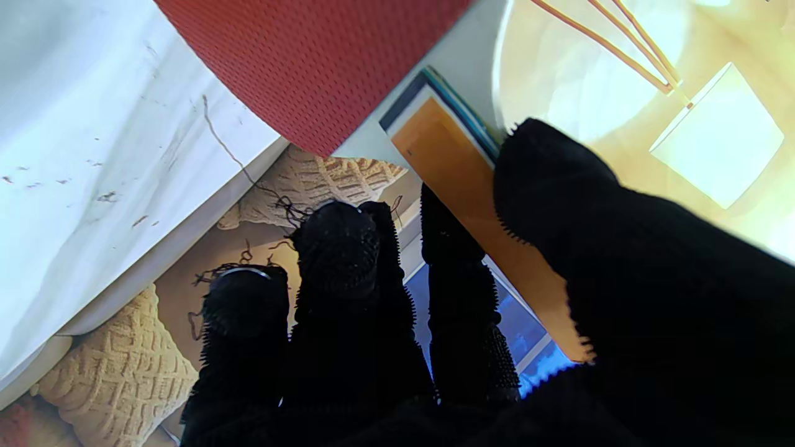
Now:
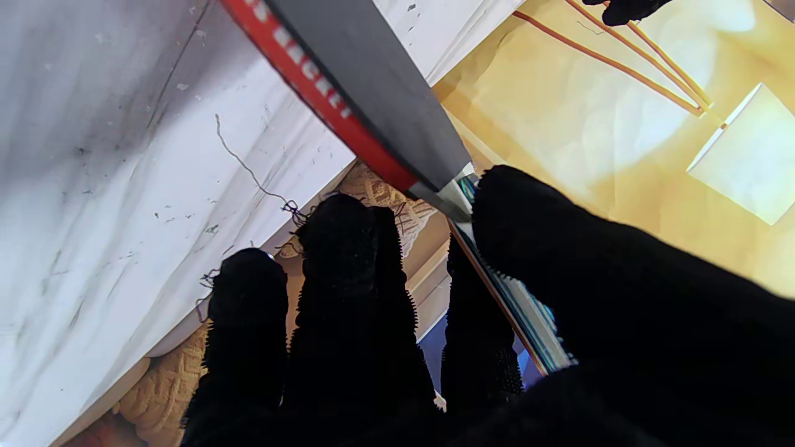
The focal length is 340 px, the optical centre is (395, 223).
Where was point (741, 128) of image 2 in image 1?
[707, 109]
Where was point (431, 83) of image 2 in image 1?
hidden
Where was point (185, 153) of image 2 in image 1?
[28, 98]
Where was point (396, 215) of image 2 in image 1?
[343, 184]
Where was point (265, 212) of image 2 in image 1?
[184, 179]
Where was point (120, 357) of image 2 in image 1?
[11, 341]
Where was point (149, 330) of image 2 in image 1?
[47, 311]
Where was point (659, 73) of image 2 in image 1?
[631, 45]
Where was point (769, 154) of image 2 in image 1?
[730, 137]
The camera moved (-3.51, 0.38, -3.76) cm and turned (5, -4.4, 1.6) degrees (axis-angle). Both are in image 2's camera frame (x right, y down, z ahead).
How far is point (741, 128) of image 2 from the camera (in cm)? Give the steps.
Match in image 1: (707, 109)
Lens distortion: too large to triangulate
Depth ≈ 59.7 cm
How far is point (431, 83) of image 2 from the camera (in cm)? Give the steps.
Match in image 1: hidden, so can't triangulate
Depth ≈ 51.6 cm
